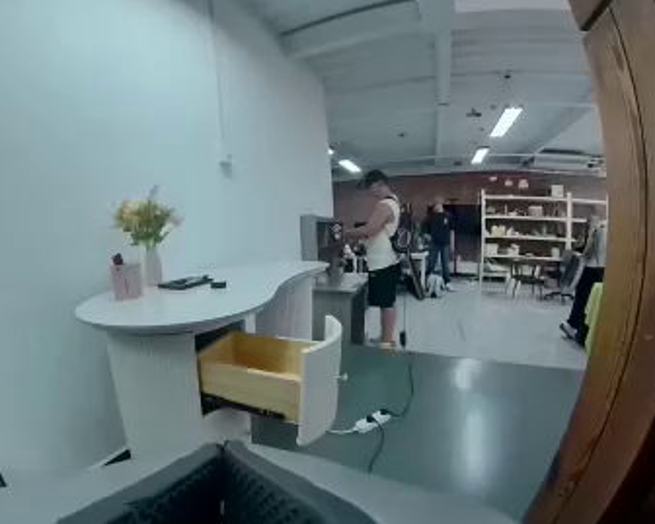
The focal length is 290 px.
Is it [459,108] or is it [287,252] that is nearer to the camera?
[287,252]

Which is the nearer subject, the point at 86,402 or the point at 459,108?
the point at 86,402

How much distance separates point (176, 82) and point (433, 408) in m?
2.098

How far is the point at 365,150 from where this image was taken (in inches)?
205.61

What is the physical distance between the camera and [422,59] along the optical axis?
292.6 centimetres

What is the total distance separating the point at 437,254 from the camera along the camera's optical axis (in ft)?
18.764

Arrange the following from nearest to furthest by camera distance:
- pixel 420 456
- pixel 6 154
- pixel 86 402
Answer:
1. pixel 6 154
2. pixel 86 402
3. pixel 420 456

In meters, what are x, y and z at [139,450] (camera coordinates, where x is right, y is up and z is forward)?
(-0.493, -0.537, 0.608)

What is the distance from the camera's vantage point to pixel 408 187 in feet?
19.486

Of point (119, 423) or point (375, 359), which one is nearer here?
point (119, 423)

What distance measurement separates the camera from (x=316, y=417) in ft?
1.967

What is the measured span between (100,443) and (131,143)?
1.185 m

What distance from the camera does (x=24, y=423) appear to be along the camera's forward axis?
0.489 metres

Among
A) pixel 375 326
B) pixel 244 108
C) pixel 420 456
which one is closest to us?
pixel 420 456

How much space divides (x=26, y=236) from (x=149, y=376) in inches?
22.39

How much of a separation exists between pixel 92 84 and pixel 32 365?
991mm

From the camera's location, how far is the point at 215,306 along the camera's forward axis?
617 millimetres

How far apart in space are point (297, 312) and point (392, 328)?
5.263 ft

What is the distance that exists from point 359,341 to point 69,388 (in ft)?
8.220

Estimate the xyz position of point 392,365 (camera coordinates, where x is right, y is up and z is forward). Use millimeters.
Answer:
(494, -727, 2141)

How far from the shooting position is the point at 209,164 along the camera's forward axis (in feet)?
4.574

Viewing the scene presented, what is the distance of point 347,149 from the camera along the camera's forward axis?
16.944ft

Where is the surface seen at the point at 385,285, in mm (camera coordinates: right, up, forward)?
(502, -198, 2676)
